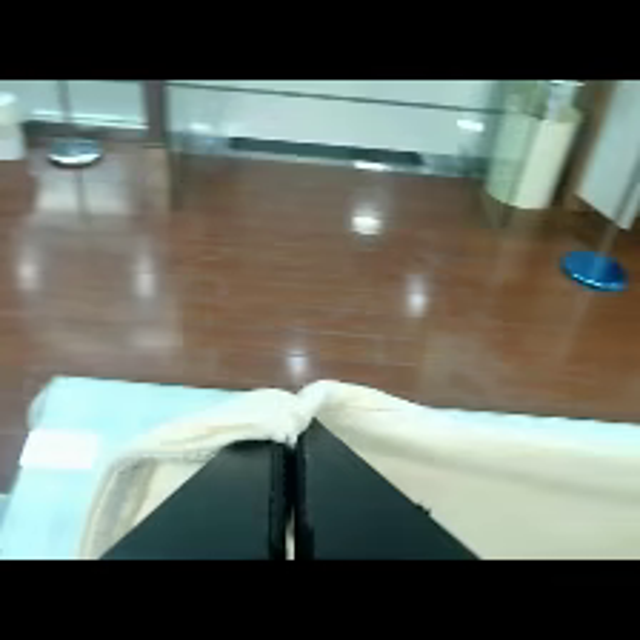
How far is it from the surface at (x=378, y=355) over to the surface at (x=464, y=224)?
The direct distance between the surface at (x=378, y=355) and the surface at (x=464, y=224) works out to 0.44 metres.
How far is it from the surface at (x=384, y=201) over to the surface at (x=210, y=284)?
The direct distance between the surface at (x=384, y=201) and the surface at (x=210, y=284) works out to 0.44 metres.
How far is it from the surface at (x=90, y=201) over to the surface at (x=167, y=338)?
The direct distance between the surface at (x=90, y=201) and the surface at (x=167, y=338) works out to 0.42 metres.
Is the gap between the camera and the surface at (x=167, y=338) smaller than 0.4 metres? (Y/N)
N
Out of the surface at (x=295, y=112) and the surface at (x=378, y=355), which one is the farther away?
Of the pair the surface at (x=295, y=112) and the surface at (x=378, y=355), the one farther out is the surface at (x=295, y=112).
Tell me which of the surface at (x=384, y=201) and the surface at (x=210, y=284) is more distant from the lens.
For the surface at (x=384, y=201) versus the surface at (x=210, y=284), the deeper object is the surface at (x=384, y=201).
